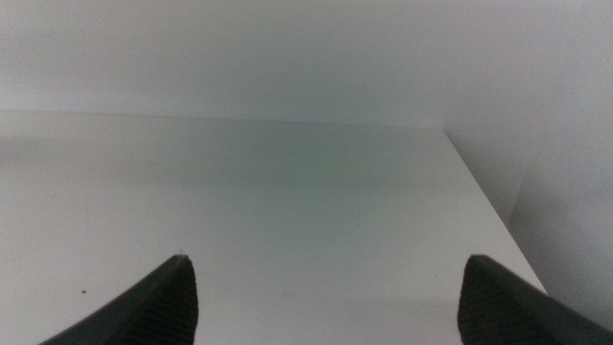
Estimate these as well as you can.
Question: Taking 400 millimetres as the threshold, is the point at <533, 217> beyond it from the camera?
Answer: Yes

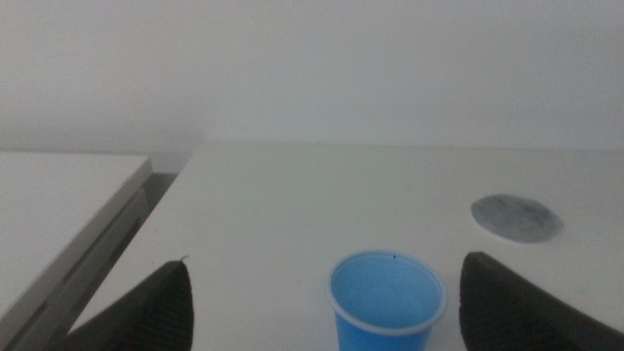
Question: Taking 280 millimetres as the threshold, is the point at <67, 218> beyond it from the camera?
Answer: Yes

